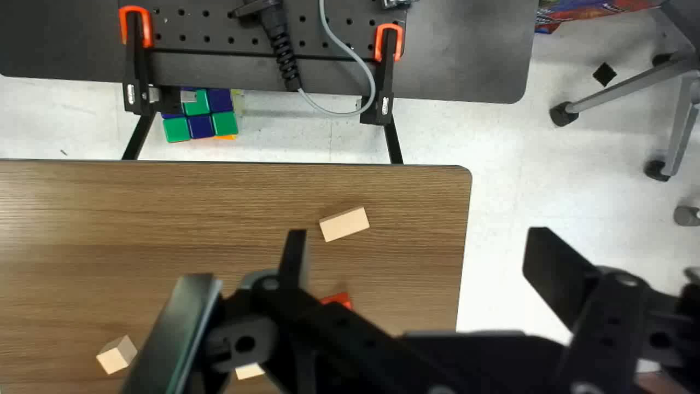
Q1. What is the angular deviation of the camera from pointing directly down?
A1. About 16 degrees

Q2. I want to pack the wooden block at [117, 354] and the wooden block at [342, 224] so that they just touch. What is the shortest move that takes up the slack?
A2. About 30 cm

